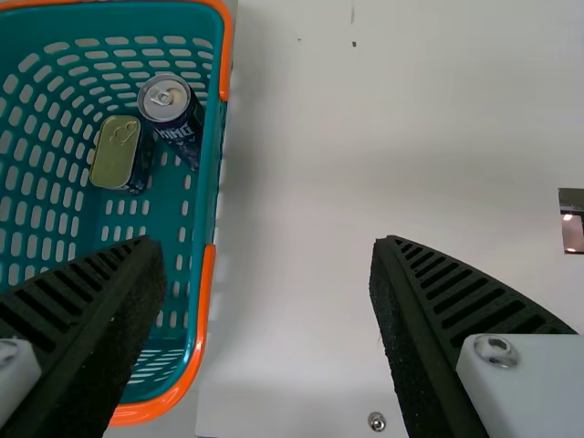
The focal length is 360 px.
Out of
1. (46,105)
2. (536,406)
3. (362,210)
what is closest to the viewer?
(536,406)

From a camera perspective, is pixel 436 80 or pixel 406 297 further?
pixel 436 80

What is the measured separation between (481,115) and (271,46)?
8.84 inches

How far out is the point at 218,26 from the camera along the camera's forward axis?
1.047 feet

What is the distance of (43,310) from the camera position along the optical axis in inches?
3.16

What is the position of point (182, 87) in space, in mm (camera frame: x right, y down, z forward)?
(-110, -126, 355)

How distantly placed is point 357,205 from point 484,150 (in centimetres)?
13.4

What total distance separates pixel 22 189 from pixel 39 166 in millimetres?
35

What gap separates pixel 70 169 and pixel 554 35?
1.871 ft

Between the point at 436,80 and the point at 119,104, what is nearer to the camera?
the point at 436,80

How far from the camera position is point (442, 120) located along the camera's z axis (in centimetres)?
34.6

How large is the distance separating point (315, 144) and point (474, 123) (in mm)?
156

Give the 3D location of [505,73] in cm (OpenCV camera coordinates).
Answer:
(21.4, -14.0, 35.4)

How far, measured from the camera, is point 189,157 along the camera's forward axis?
16.80 inches

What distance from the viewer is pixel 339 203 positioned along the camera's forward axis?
1.095ft

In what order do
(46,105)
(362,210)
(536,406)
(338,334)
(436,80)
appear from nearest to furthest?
(536,406) < (338,334) < (362,210) < (436,80) < (46,105)

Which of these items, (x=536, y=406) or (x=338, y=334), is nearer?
(x=536, y=406)

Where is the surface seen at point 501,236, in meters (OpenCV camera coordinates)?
(0.188, 0.021, 0.317)

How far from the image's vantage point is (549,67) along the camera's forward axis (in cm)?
35.2

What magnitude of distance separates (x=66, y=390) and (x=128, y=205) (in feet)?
1.542

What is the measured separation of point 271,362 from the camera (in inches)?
12.01

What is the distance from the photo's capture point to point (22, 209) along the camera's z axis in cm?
38.6

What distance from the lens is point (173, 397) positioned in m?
0.244
